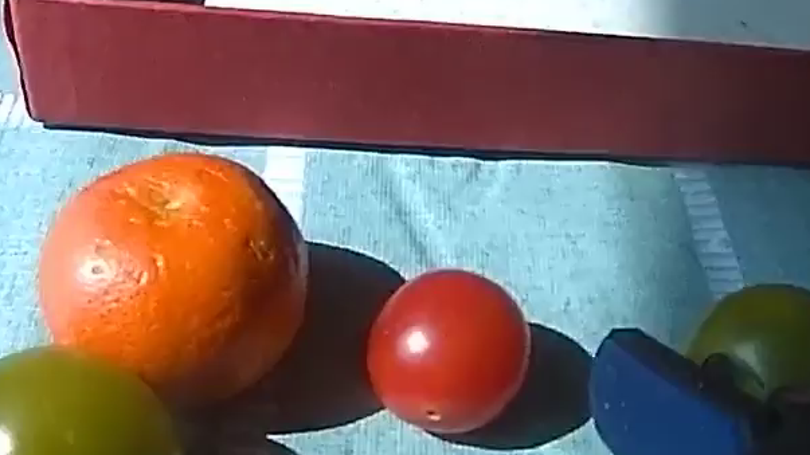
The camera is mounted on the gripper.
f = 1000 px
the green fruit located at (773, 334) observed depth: 5.4 in
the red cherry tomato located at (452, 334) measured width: 1.0 in
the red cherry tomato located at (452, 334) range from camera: 5.9 in
